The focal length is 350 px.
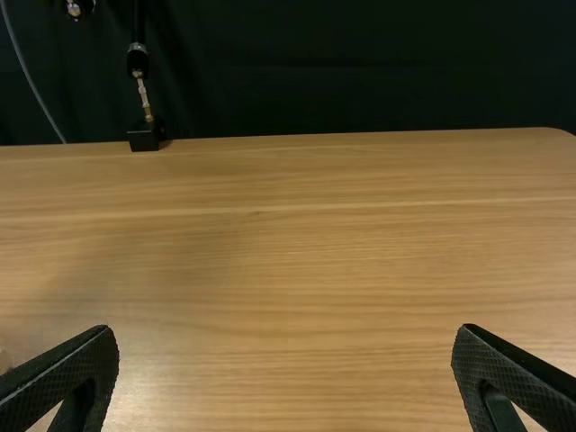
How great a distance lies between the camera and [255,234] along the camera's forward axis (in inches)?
14.96

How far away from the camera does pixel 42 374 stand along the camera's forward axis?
0.068 m

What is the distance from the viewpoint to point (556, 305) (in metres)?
0.286

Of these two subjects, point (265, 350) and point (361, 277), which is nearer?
point (265, 350)

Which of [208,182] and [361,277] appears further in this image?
[208,182]

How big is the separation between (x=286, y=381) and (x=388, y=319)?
3.83 inches

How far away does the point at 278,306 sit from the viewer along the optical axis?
11.63 inches

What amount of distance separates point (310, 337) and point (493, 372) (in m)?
0.203

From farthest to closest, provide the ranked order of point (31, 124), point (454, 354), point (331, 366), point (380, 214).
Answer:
point (31, 124) > point (380, 214) > point (331, 366) > point (454, 354)

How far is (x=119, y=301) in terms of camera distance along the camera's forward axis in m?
0.306

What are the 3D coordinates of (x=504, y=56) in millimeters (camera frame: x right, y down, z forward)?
(405, -295, 629)

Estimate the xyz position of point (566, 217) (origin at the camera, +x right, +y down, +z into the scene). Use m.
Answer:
(0.320, 0.000, 0.388)

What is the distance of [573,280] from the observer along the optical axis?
0.309 metres

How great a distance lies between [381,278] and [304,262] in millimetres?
73

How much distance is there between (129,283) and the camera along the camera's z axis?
1.065 feet

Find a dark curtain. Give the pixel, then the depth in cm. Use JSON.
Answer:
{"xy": [360, 71], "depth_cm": 65.0}

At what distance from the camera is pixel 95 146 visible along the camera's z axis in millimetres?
604

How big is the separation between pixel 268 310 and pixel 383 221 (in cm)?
17.6
